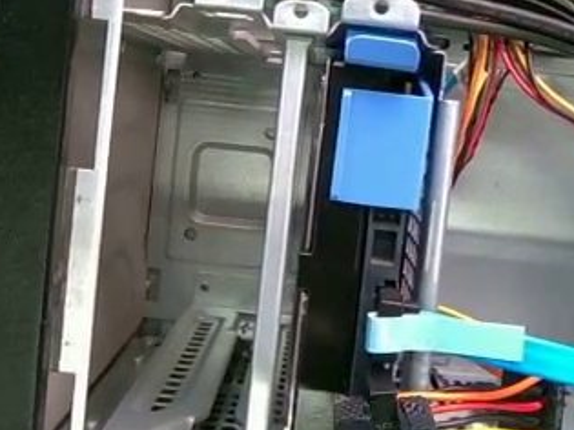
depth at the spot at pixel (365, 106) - 161 mm
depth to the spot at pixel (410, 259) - 176 mm
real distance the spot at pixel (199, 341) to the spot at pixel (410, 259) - 133 mm
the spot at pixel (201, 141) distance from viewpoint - 319 mm
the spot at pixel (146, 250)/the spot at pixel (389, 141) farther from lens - the spot at pixel (146, 250)
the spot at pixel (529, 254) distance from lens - 323 mm
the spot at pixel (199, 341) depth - 287 mm
